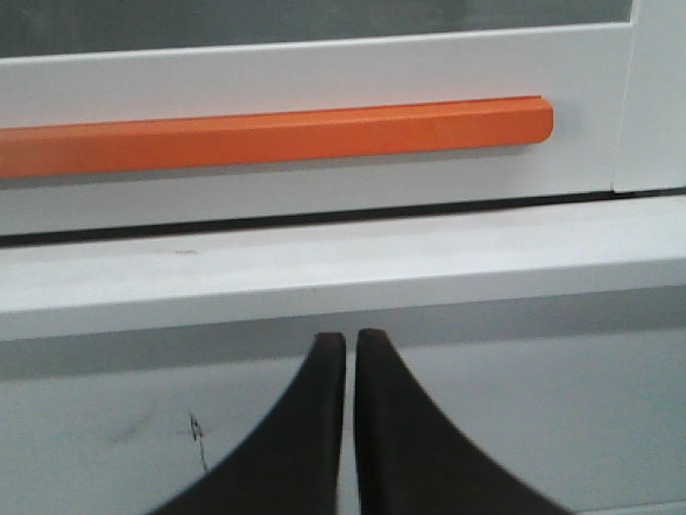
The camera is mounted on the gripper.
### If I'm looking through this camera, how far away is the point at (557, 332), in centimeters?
35.8 cm

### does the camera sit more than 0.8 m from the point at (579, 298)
No

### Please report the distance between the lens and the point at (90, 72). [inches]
12.2 in

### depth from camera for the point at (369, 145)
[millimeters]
325 mm

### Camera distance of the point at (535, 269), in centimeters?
32.3 cm

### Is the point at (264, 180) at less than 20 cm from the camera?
No

